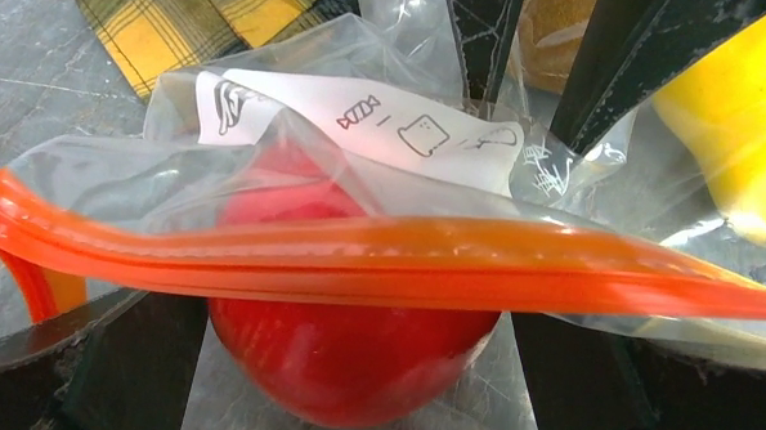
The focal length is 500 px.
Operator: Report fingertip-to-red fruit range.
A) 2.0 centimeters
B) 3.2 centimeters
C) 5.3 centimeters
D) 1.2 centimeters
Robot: C) 5.3 centimeters
